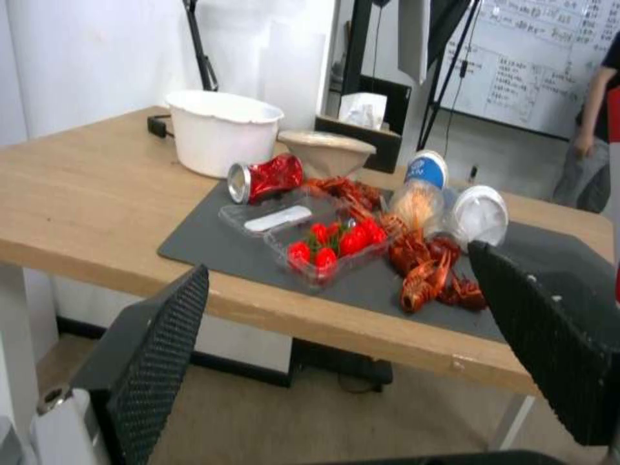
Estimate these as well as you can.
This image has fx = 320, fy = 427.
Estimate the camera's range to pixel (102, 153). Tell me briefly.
Estimated at 554 mm.
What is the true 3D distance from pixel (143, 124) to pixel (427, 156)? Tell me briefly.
roughly 646 mm
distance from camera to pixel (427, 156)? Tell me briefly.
About 625 mm.
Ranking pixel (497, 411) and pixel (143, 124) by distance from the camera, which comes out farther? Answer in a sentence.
It would be pixel (497, 411).
